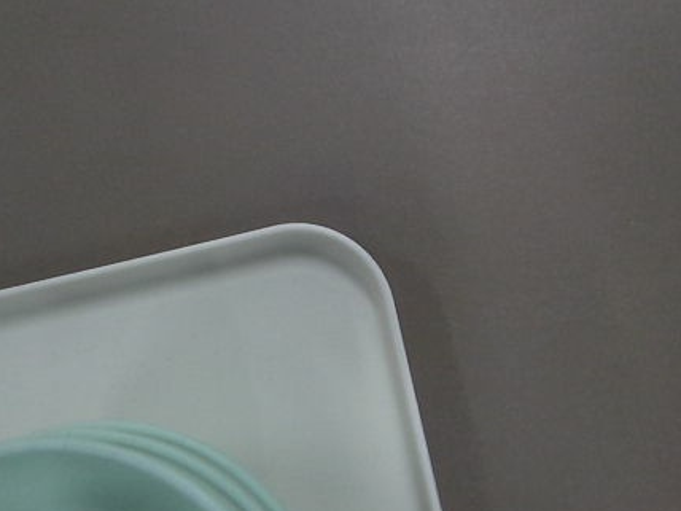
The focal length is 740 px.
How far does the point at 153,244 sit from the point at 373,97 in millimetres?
99

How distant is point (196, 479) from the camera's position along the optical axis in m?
0.225

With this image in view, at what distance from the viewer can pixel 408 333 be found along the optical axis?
10.47 inches

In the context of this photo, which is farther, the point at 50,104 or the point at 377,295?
the point at 50,104

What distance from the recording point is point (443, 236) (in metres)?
0.269

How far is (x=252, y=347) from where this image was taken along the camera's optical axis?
0.266m

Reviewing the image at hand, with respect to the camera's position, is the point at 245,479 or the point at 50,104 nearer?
the point at 245,479

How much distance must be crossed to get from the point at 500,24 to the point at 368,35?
49mm

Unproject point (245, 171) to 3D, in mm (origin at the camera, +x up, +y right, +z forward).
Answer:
(32, -36, 275)

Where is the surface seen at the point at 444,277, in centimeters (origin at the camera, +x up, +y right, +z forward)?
(-0.8, 3.7, 26.7)

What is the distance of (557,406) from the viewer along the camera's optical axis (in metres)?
0.261

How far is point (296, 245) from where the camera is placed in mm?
266

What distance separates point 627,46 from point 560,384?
4.91 inches

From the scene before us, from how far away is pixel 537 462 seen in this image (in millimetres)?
259

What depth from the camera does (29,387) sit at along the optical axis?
0.886ft

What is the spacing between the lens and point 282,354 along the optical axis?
0.265 m

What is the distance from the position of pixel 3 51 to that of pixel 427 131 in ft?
0.563

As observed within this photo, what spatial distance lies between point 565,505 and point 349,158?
14.2cm

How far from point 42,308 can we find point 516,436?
7.00 inches

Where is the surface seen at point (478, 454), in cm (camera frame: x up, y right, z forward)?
(-6.9, 4.7, 26.1)
